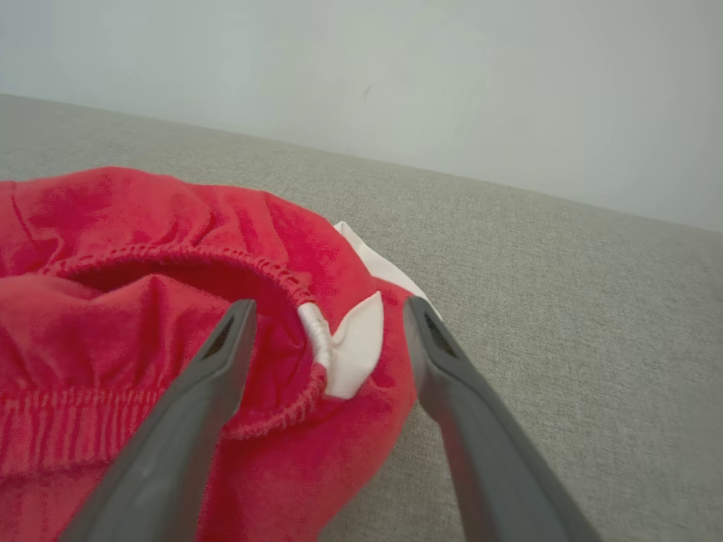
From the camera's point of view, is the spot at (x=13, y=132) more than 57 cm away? No
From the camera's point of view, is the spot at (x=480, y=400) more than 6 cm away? Yes
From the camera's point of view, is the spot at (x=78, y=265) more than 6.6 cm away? Yes
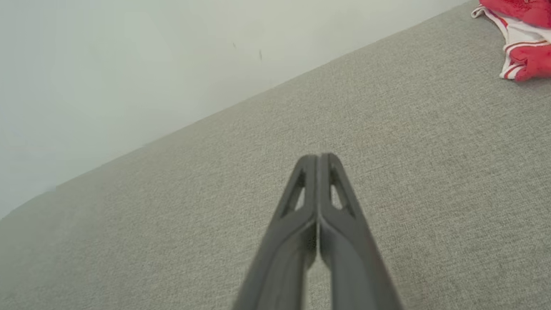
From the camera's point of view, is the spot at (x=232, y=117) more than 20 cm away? Yes
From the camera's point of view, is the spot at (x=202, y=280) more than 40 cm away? No
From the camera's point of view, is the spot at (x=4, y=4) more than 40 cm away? Yes
